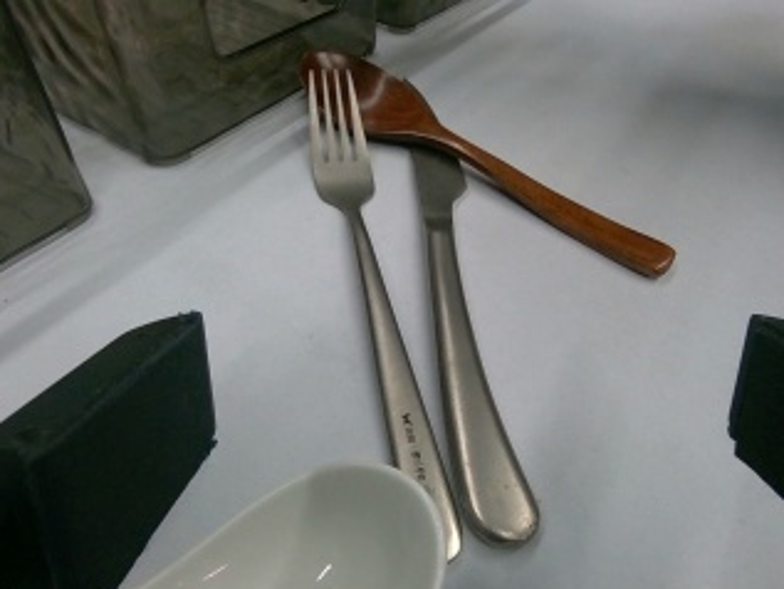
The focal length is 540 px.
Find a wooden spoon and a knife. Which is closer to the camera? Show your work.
Wooden spoon: at (399, 117), depth: about 23.6 cm
Knife: at (498, 501), depth: about 13.4 cm
Compare the depths: 13.4 < 23.6
Answer: knife
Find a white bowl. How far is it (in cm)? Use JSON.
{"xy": [340, 533], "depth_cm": 11.9}
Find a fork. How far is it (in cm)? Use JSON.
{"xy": [340, 162], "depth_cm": 22.0}
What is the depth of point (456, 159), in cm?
23.4
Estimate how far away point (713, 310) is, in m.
0.193
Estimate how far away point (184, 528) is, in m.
0.127
